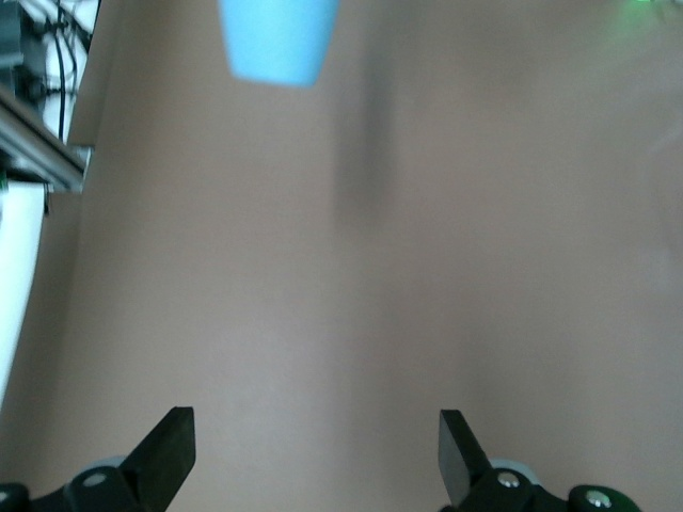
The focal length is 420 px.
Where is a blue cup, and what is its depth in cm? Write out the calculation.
Position in the image: (275, 37)
Edge pixels: (225, 43), (329, 43)
Size in pixels = 329 - 225 = 104 px
Actual size: about 7.8 cm
Depth = focal length * actual size / size in pixels = 420 * 7.8 / 104 = 31.5 cm
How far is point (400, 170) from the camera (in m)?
0.624
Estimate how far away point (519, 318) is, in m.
0.571
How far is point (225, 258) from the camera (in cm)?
57.3
